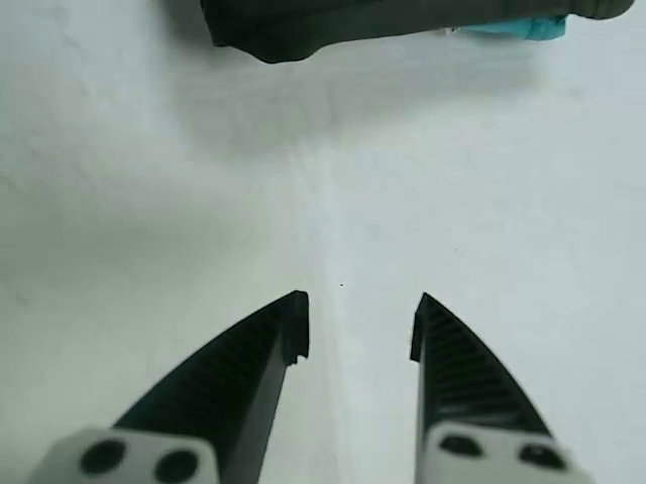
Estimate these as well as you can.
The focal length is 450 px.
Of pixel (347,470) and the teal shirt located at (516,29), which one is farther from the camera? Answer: pixel (347,470)
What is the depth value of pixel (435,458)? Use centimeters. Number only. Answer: 7.2
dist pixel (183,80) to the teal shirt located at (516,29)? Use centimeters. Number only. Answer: 13.8
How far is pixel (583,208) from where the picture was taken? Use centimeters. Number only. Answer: 21.3
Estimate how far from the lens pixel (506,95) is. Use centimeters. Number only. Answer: 20.6
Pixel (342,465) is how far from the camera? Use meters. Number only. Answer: 0.209
